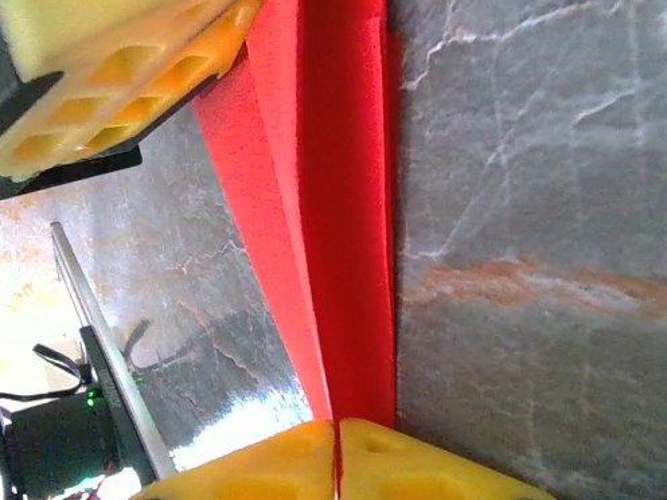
What's the front-to-back distance from pixel x=459, y=81 to pixel x=188, y=90, relative to the camera?
A) 4 centimetres
B) 8 centimetres
=> A
Tell me how far into the scene pixel x=314, y=424 sits, measured from the camera.
A) 9 centimetres
B) 15 centimetres
=> A
If I'm looking through this camera, how far away is pixel x=41, y=256?
A) 60 centimetres
B) 30 centimetres
=> A
What is the depth value of pixel x=227, y=272?
A) 25 centimetres
B) 15 centimetres
C) 69 centimetres
D) 41 centimetres
=> B
Camera distance of pixel x=574, y=406?
A) 27 centimetres
B) 13 centimetres
C) 6 centimetres
=> C
